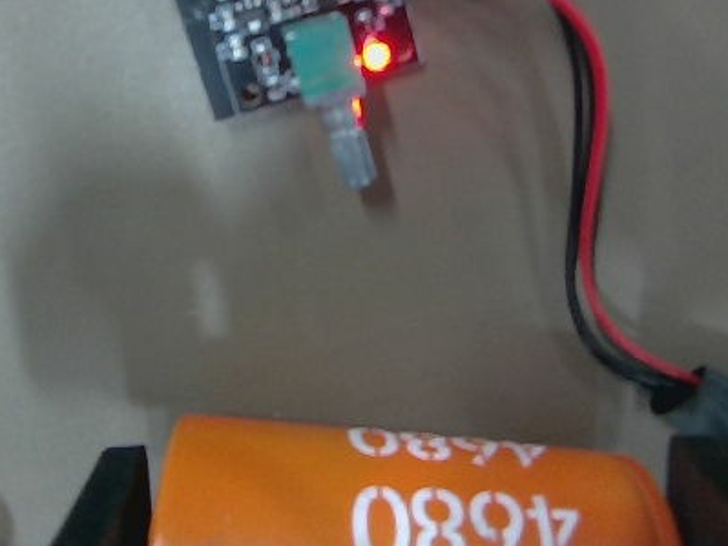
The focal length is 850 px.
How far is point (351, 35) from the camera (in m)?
0.137
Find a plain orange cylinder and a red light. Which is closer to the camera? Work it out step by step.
Plain orange cylinder: at (267, 504), depth ≈ 11.3 cm
Red light: at (376, 52), depth ≈ 13.8 cm
Compare the depths: 11.3 < 13.8
Closer to the camera: plain orange cylinder
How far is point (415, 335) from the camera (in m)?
0.155
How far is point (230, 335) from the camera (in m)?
0.154
